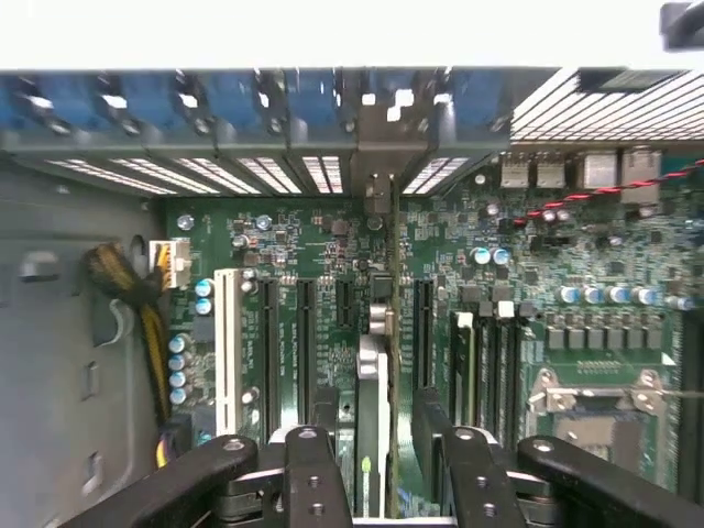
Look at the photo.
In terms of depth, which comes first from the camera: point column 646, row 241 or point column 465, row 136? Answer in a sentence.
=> Pretty sure it's point column 465, row 136.
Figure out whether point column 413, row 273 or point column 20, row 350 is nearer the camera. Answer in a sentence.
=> Pretty sure it's point column 20, row 350.
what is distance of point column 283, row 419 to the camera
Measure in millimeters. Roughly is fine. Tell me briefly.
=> Approximately 233 mm.
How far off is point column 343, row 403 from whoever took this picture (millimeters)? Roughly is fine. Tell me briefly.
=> Roughly 231 mm.
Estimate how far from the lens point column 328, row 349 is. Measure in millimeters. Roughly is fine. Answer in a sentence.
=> It's about 232 mm away.
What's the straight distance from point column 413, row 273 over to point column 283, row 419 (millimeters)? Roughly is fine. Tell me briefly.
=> About 105 mm.
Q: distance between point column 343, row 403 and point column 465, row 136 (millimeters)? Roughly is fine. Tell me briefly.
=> approx 159 mm
